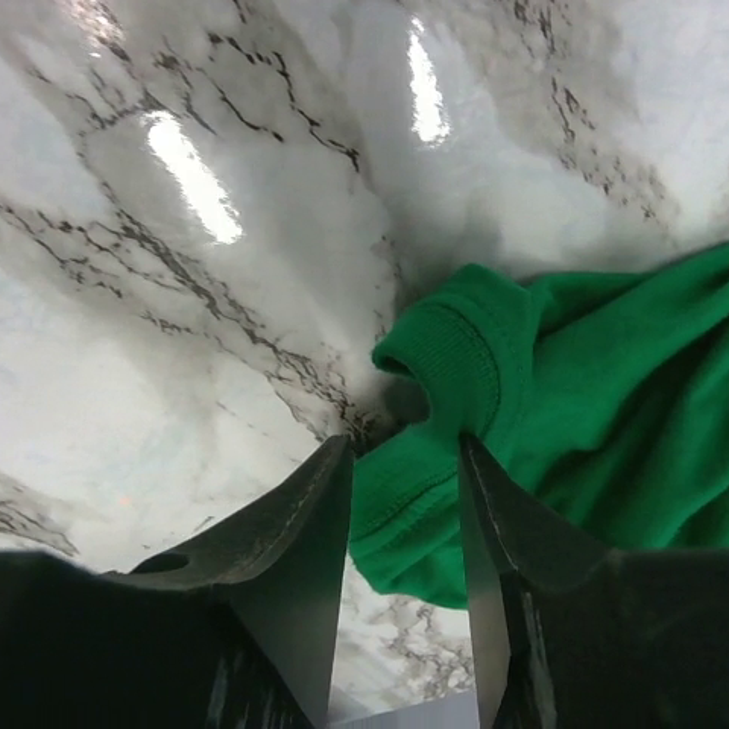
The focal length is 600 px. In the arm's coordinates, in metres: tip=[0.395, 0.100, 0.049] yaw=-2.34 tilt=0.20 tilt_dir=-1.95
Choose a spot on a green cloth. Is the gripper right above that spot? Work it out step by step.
Green cloth: pixel (716, 398)
Going straight down, the gripper lands at: (401, 435)
Gap right in the image: about 0.081 m
Gap up in the image: about 0.006 m
Image right, in the arm's axes = (cos(yaw), sin(yaw)) = (cos(-2.34), sin(-2.34)) = (-0.696, -0.718)
Image up, in the arm's axes = (-sin(yaw), cos(yaw)) = (0.718, -0.696)
Move = gap right * image right + gap up * image up = 0.081 * (-0.696, -0.718) + 0.006 * (0.718, -0.696) = (-0.052, -0.062) m
New position = tip + move = (0.395, 0.100) + (-0.052, -0.062) = (0.343, 0.038) m
Length of the move = sqrt((-0.052)^2 + (-0.062)^2) = 0.081 m
Lined up (within 0.02 m)? 0.081 >= 0.02, so no
